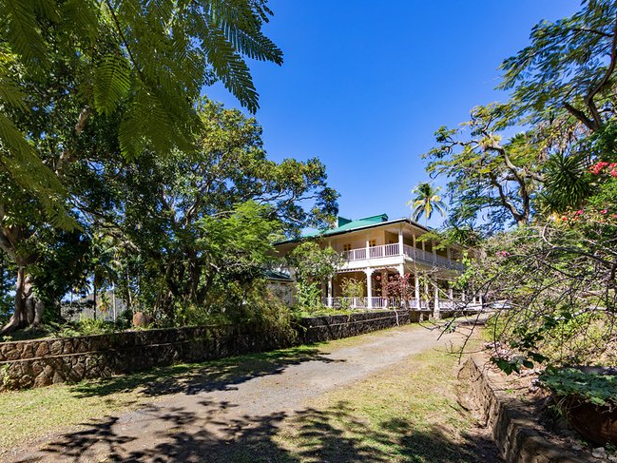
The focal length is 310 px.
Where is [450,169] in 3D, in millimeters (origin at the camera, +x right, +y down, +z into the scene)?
(5989, -2617, 13395)

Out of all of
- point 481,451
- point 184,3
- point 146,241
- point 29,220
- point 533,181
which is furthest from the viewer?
point 533,181

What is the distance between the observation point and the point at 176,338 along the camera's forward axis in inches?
306

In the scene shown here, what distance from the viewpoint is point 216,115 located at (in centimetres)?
1308

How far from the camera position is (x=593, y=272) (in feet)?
9.42

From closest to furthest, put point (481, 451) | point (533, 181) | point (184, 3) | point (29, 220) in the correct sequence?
1. point (184, 3)
2. point (481, 451)
3. point (29, 220)
4. point (533, 181)

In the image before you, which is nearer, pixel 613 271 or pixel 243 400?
pixel 613 271

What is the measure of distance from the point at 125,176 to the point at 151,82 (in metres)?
8.57

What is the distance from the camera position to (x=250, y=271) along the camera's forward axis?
1111 centimetres

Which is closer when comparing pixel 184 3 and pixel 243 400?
pixel 184 3

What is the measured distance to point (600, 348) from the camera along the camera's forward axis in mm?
4571

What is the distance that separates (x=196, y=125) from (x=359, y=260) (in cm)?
1959

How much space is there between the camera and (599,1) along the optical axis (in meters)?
5.69

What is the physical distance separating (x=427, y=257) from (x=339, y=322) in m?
11.6

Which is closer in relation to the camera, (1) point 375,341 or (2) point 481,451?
(2) point 481,451

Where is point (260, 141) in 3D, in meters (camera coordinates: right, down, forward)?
(-2.11, -3.90, 13.59)

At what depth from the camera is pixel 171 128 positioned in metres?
1.61

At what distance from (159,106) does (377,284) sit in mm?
21236

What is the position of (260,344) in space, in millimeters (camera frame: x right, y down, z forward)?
(-1462, 3458, 9613)

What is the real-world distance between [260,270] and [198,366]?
4.45 metres

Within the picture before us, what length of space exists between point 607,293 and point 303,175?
12.7 m

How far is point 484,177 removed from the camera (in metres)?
13.2

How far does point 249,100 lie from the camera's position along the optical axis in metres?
1.48
